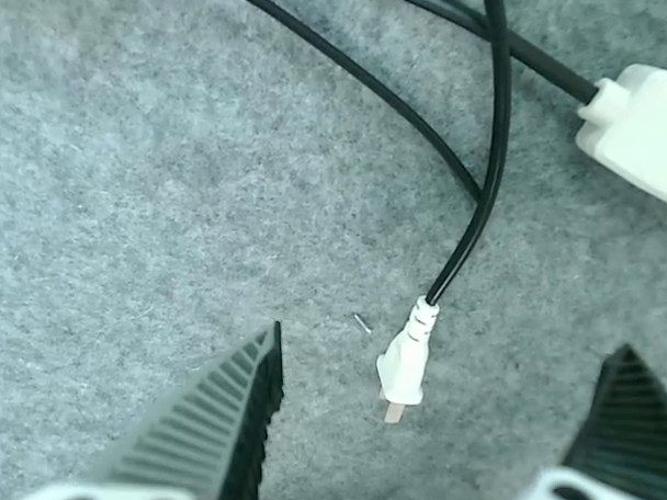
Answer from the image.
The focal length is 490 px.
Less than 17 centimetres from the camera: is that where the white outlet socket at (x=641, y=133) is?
Yes.
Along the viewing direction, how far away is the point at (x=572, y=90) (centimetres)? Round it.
Roughly 14 centimetres.
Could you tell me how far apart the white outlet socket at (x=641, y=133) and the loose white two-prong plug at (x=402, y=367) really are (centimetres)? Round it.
~10 centimetres
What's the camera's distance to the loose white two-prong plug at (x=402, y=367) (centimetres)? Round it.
Around 18 centimetres.
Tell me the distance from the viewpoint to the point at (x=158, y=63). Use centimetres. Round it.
I'd estimate 15 centimetres.
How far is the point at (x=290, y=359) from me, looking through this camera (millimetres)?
It's roughly 199 millimetres from the lens.
